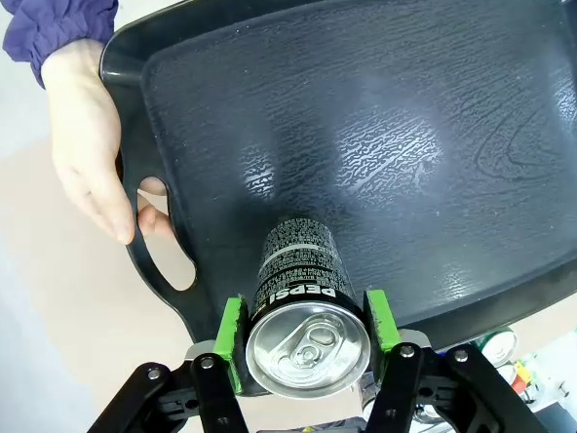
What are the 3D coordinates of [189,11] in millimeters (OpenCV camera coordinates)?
(-60, -127, 187)

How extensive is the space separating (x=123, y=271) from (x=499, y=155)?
476 mm

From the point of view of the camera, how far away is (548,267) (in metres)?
0.269

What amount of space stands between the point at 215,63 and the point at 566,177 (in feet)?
1.006

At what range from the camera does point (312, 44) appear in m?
0.219

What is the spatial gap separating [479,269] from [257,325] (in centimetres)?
22.5

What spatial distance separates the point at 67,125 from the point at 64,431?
0.823 meters

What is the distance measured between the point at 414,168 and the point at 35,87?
50.8 cm

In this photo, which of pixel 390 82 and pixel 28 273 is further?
pixel 28 273

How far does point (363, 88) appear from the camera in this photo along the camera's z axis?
0.749ft

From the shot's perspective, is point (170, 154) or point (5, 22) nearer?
point (170, 154)

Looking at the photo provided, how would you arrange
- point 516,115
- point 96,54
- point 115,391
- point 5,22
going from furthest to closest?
point 115,391, point 5,22, point 516,115, point 96,54

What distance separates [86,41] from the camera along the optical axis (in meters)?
0.196

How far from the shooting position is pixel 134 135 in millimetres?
226

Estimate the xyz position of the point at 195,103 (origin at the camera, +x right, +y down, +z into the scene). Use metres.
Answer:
(-0.065, -0.079, 0.233)

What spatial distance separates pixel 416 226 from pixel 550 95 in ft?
0.540

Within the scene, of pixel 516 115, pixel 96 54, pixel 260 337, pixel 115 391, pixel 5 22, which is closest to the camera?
pixel 260 337

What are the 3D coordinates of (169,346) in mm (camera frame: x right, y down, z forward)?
(-184, 202, 500)

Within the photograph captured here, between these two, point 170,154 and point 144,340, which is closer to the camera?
point 170,154

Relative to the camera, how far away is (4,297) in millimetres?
503

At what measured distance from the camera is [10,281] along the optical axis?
49.1 cm

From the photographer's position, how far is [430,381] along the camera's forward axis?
0.317ft

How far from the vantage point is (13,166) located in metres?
0.421
